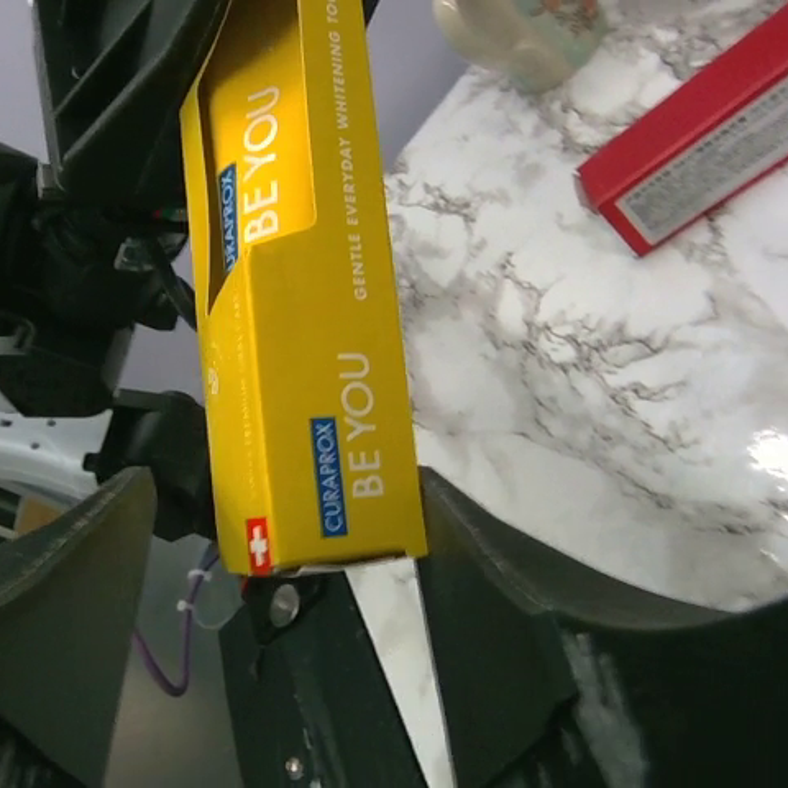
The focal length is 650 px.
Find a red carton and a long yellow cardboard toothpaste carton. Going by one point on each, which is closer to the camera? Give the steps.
Red carton: at (751, 110), depth ≈ 29.3 cm
Long yellow cardboard toothpaste carton: at (312, 455), depth ≈ 12.0 cm
Depths: 12.0 < 29.3
Closer to the camera: long yellow cardboard toothpaste carton
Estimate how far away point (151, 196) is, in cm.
19.5
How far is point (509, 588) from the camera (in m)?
0.078
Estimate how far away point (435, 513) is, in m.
0.114
